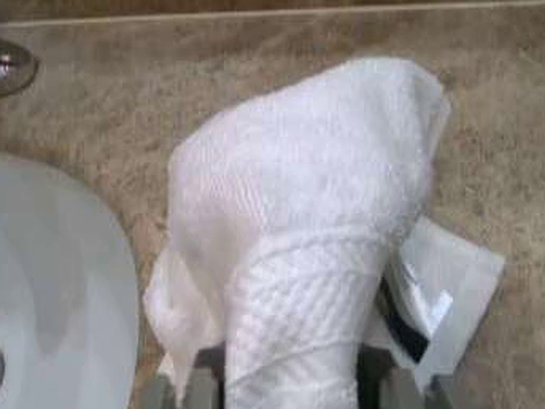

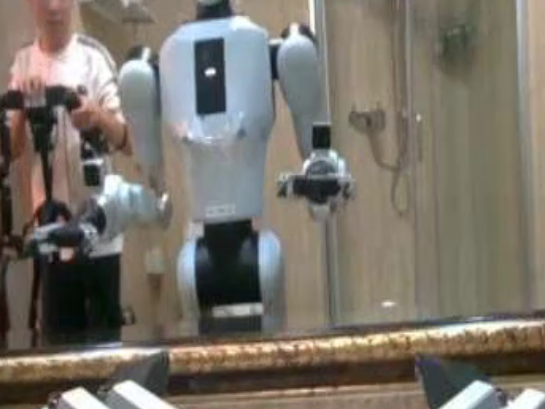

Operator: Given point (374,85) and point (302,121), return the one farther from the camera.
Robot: point (374,85)
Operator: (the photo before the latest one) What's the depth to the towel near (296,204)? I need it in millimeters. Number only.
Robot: 179
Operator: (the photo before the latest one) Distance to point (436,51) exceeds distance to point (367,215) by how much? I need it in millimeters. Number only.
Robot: 209
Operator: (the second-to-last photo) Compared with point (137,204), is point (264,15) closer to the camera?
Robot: No.
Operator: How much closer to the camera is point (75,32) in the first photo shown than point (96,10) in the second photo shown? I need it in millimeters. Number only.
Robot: 1900
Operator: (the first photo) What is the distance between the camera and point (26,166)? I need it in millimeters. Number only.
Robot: 394
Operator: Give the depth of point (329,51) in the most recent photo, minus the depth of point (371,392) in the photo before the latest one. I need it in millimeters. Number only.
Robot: 2694
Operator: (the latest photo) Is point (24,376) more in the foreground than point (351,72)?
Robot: Yes.
